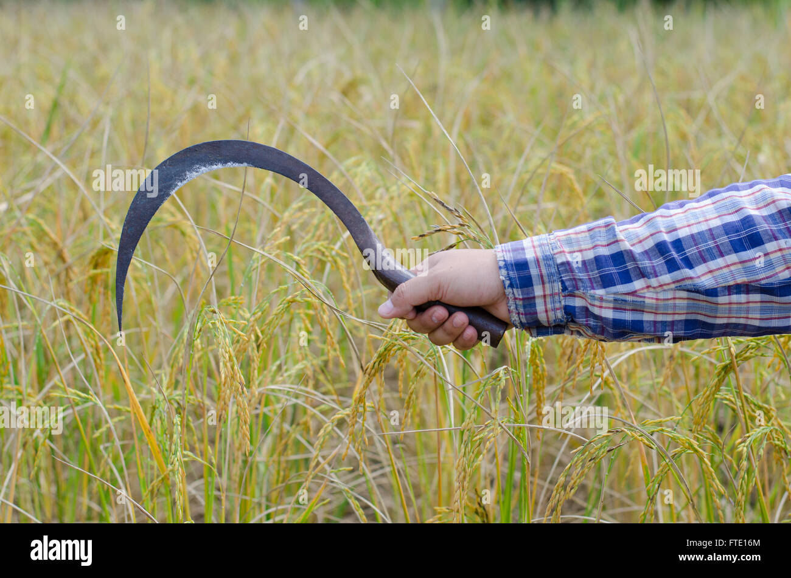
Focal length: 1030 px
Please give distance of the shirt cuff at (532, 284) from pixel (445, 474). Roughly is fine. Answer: It's about 393 mm.
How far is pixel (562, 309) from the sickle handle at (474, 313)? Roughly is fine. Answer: Just about 88 mm.
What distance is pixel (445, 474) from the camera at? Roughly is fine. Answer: Close to 1271 mm.
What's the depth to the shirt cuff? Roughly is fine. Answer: Estimated at 964 mm.
